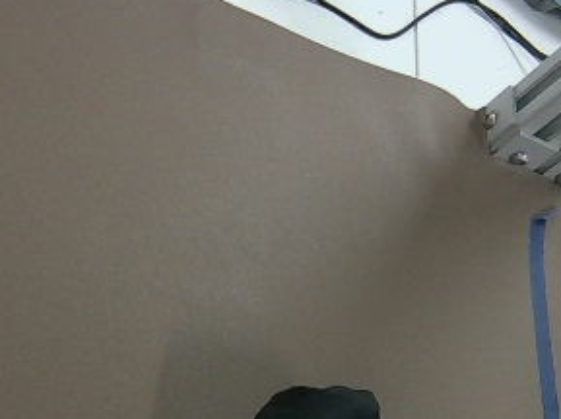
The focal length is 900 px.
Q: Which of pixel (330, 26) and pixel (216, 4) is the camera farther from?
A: pixel (330, 26)
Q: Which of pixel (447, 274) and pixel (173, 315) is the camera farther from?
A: pixel (447, 274)
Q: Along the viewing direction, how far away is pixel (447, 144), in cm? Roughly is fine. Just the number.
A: 47
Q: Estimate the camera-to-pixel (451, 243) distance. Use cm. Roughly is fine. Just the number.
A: 44
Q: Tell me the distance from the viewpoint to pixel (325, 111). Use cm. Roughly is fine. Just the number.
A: 44
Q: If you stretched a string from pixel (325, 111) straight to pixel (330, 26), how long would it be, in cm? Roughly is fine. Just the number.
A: 23
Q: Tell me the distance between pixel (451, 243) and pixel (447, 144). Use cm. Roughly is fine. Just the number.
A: 6
